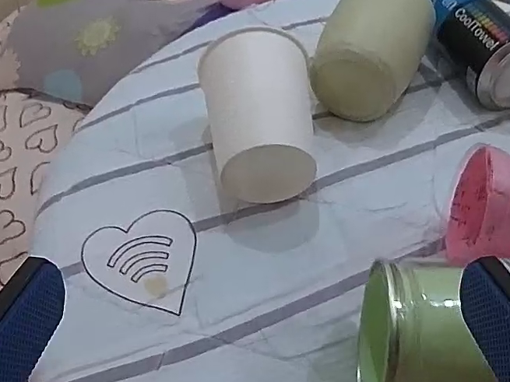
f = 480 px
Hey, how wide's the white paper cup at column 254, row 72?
5.8 cm
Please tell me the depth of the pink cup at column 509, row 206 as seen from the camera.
18.3 cm
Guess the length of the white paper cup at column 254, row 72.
10.4 cm
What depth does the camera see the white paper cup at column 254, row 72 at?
26.9 cm
